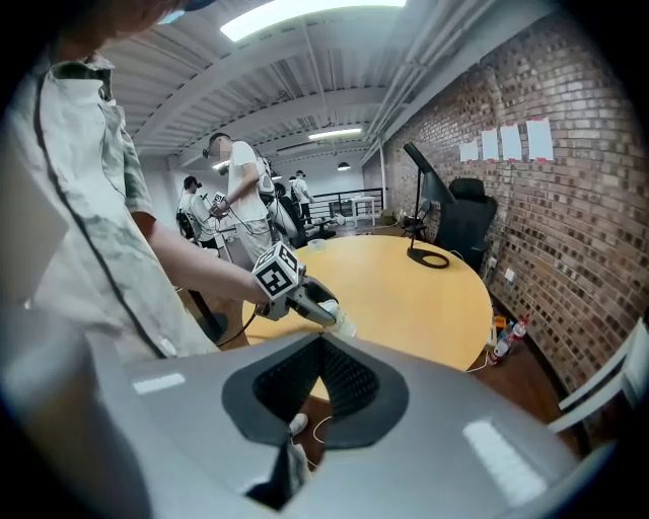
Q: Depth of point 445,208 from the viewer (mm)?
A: about 1125 millimetres
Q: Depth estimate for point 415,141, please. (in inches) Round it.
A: about 82 inches
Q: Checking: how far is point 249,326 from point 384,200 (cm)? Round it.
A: about 478 centimetres
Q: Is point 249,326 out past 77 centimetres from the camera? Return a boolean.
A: false
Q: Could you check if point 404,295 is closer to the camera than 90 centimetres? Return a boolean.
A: true
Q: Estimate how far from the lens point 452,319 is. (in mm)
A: about 330 millimetres
